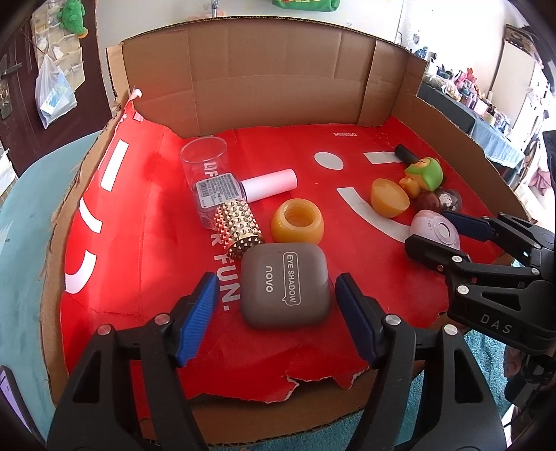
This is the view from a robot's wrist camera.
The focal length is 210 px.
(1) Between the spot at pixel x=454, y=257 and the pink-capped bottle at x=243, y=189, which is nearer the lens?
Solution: The spot at pixel x=454, y=257
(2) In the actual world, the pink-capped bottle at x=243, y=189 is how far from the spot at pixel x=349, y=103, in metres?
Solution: Roughly 0.203m
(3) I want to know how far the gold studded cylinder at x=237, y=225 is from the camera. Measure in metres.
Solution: Roughly 0.125m
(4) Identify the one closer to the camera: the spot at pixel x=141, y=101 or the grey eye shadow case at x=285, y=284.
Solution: The grey eye shadow case at x=285, y=284
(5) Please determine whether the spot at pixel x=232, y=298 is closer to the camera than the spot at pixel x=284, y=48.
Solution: Yes
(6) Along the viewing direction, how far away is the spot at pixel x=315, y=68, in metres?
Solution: Roughly 0.196m
